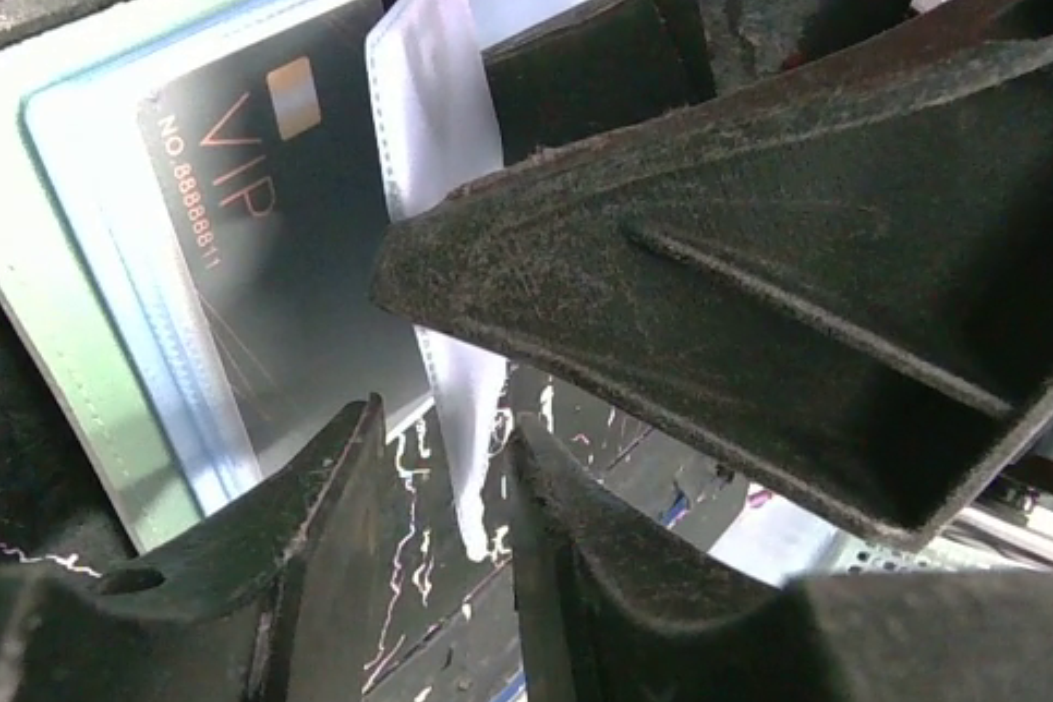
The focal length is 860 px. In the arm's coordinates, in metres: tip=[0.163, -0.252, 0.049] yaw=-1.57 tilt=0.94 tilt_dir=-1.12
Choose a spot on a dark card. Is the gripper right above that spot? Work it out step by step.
Dark card: pixel (260, 140)
Spot straight below the gripper: (440, 430)
Error right in the picture ≈ -0.013 m
Error up in the picture ≈ 0.050 m
Picture right, in the arm's axes = (cos(yaw), sin(yaw)) = (cos(-1.57), sin(-1.57)) = (0.001, -1.000)
Picture up, in the arm's axes = (-sin(yaw), cos(yaw)) = (1.000, 0.001)
Move = error right × picture right + error up × picture up = -0.013 × (0.001, -1.000) + 0.050 × (1.000, 0.001) = (0.050, 0.013) m
New position = tip + move = (0.163, -0.252) + (0.050, 0.013) = (0.213, -0.239) m
Length of the move = √(0.050² + 0.013²) = 0.052 m
Lined up (within 0.02 m)? 0.052 ≥ 0.02, so no
